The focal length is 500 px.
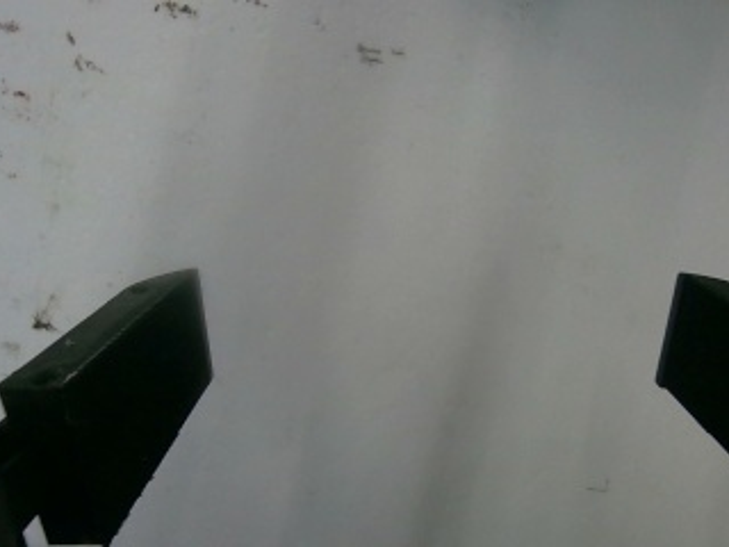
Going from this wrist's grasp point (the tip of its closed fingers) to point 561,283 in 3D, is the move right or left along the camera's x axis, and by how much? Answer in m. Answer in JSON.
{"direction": "right", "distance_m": 0.052}

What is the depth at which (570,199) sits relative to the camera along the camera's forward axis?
0.538 ft

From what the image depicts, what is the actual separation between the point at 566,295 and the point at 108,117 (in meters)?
0.17

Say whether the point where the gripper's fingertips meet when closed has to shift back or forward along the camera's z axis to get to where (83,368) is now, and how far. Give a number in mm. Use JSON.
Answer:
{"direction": "back", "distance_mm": 50}

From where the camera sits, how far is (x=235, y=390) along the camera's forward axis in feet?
0.56

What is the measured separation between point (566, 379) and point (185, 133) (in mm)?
154

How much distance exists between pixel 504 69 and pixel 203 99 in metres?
0.10

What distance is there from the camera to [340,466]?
16.7 cm

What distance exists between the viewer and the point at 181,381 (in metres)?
0.09

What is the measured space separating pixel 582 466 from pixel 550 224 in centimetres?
8.2

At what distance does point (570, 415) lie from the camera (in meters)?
0.16

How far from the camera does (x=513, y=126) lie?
16.5 cm

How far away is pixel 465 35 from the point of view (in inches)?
6.55

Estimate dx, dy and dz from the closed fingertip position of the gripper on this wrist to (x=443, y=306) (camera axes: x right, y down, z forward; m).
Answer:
(0.013, 0.004, 0.053)

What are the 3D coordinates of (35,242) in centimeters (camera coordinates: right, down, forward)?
(-11.3, -1.1, 17.4)

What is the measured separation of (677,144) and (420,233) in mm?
92

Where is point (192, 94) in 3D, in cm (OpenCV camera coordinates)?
(-5.9, -6.1, 17.1)

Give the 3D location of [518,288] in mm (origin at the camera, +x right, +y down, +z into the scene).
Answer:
(52, 5, 165)

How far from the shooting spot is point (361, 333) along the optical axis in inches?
6.58

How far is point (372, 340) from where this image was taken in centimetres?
16.7

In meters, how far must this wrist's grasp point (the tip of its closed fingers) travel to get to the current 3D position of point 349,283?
0.06
